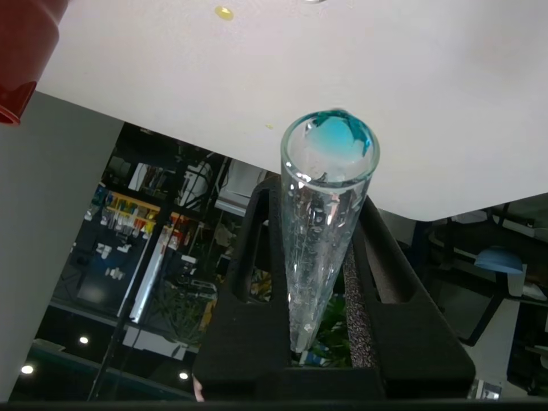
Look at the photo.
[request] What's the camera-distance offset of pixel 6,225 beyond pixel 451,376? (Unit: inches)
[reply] 21.5
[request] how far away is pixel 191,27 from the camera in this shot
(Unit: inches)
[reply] 9.1
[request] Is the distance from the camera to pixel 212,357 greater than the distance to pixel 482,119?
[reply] No
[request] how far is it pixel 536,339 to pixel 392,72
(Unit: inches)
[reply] 128.4
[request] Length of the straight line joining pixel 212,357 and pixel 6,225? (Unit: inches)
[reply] 27.2
